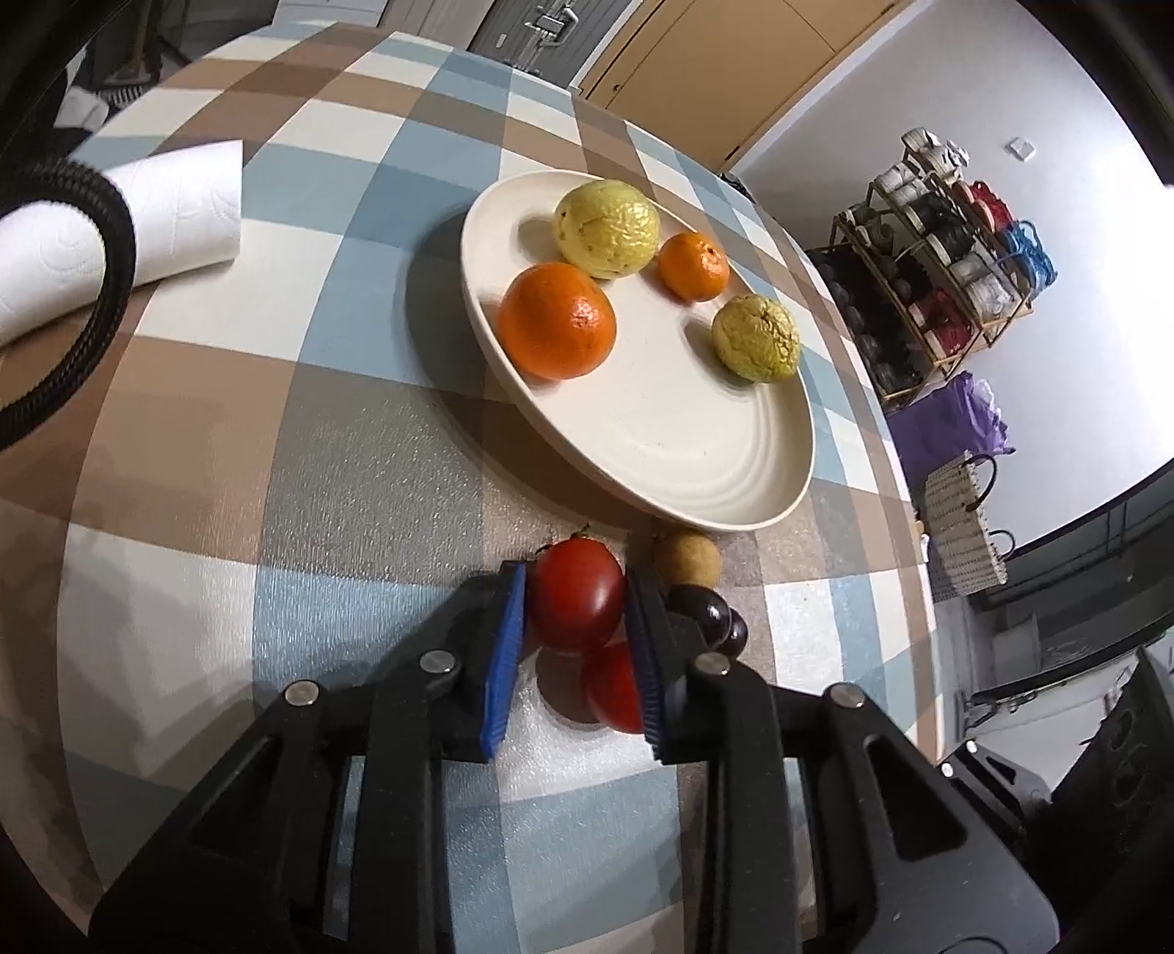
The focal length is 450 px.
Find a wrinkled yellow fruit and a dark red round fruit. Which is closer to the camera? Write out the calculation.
Wrinkled yellow fruit: pixel (605, 223), depth: about 17.5 cm
Dark red round fruit: pixel (577, 577), depth: about 11.3 cm
Depths: 11.3 < 17.5
Closer: dark red round fruit
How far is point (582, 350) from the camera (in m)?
0.140
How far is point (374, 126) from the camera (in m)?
0.186
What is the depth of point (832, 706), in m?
0.063
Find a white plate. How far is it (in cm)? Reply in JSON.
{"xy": [698, 445], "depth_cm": 19.9}
